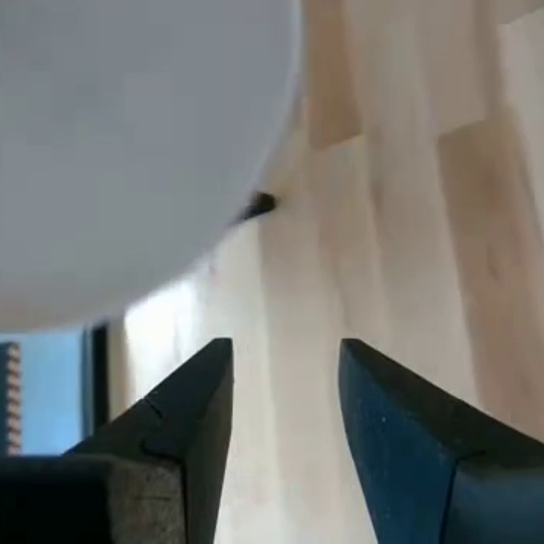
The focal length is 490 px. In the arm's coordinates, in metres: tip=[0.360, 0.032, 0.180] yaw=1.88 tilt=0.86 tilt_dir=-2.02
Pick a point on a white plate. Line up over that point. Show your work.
White plate: pixel (27, 142)
Going straight down, the gripper lands at: (505, 368)
Error right in the picture: about -0.105 m
Error up in the picture: about 0.082 m
Picture right, in the arm's axes = (cos(yaw), sin(yaw)) = (cos(1.88), sin(1.88)) = (-0.304, 0.953)
Picture up, in the arm's axes = (-sin(yaw), cos(yaw)) = (-0.953, -0.304)
Move = error right * picture right + error up * picture up = -0.105 * (-0.304, 0.953) + 0.082 * (-0.953, -0.304) = (-0.046, -0.125) m
New position = tip + move = (0.360, 0.032) + (-0.046, -0.125) = (0.314, -0.093) m
Length of the move = sqrt((-0.046)^2 + (-0.125)^2) = 0.133 m
Lined up already (within 0.02 m)? 0.133 >= 0.02, so no
